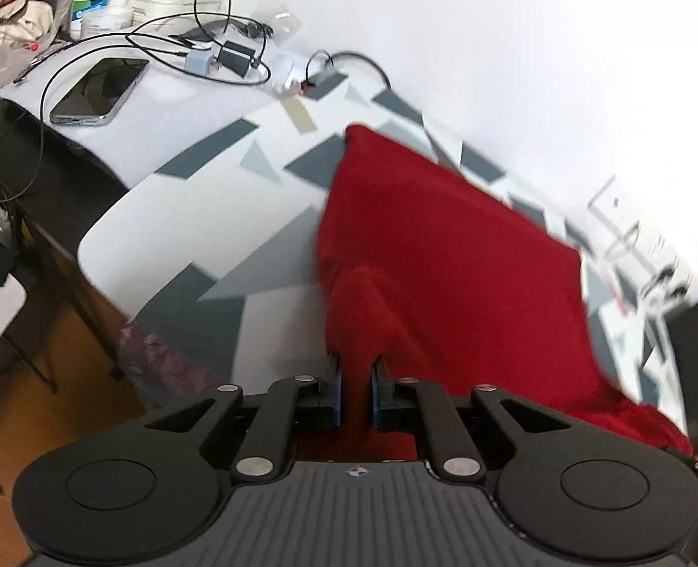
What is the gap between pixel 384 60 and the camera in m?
0.576

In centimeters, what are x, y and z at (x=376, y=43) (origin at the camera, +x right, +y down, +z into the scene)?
(4.8, -44.5, 55.7)

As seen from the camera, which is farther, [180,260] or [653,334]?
[653,334]

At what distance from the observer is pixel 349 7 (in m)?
0.519

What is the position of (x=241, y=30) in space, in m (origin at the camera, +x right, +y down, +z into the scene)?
(-0.207, -0.479, 0.534)

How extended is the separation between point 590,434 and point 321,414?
7.2 centimetres

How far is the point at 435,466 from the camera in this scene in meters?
0.061

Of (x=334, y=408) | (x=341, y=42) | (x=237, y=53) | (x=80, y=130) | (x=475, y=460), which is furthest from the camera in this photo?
(x=341, y=42)

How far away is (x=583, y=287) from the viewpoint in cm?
51.8

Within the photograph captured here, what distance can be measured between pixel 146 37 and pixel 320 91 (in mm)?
313

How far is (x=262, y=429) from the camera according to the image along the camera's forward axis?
0.247ft

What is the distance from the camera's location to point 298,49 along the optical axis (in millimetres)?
593

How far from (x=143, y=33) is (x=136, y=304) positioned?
0.498 m

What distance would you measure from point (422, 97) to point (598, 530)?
69.7 cm

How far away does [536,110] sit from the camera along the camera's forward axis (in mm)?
543

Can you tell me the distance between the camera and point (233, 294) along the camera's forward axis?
25.7cm

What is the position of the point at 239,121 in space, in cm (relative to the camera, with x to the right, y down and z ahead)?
(-12.4, -18.3, 36.3)

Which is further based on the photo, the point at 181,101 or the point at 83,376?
the point at 83,376

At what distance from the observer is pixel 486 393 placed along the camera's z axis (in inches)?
3.64

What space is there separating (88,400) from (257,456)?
102.1 centimetres

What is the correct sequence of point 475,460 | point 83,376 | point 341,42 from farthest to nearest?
1. point 83,376
2. point 341,42
3. point 475,460

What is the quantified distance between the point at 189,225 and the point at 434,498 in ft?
0.892
